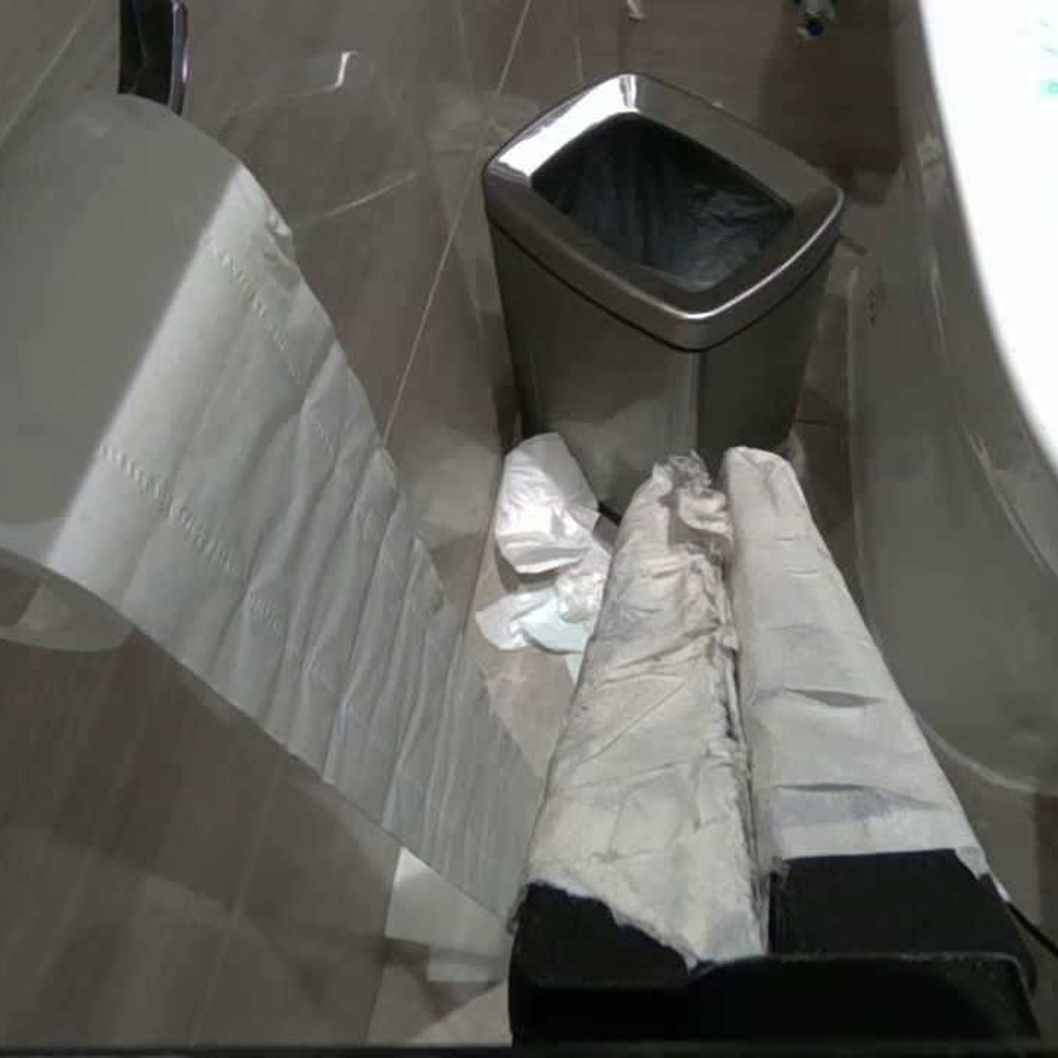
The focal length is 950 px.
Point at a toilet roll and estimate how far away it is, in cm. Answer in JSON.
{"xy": [97, 423], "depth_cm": 16.4}
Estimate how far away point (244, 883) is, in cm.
44.9
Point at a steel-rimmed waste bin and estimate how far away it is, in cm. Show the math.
Pixel: (659, 215)
Endpoints: (504, 312), (828, 256)
Size in pixels = sqrt((828 - 504)^2 + (312 - 256)^2) = 329 px
Actual size: about 25.1 cm
Distance from the camera = focal length * actual size / size in pixels = 950 * 25.1 / 329 = 72.5 cm
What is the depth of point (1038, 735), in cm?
71.1
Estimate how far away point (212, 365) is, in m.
0.19
